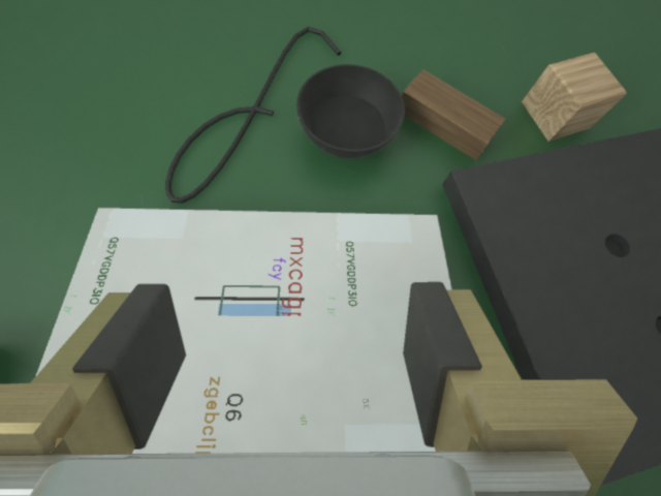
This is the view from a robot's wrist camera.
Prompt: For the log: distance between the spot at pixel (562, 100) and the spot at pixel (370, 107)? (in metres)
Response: 0.106

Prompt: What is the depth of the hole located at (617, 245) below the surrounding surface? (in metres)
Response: 0.006

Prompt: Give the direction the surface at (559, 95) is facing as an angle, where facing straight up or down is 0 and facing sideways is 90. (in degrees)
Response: 90

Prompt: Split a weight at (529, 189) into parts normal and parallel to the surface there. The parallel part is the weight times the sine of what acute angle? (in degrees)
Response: 0

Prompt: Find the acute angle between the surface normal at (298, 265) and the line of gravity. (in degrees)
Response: 10

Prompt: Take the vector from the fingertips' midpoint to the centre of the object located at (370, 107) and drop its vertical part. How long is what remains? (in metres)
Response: 0.130

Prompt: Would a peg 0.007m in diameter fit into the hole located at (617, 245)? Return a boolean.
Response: True

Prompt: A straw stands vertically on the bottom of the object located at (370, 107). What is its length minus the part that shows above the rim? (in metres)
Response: 0.016

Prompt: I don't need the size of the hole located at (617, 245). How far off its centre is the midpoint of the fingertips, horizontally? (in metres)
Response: 0.168

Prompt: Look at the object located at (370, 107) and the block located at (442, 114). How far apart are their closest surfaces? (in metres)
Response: 0.006

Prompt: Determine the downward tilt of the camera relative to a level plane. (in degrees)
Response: 69

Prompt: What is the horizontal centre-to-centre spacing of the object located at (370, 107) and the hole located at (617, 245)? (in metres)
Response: 0.154

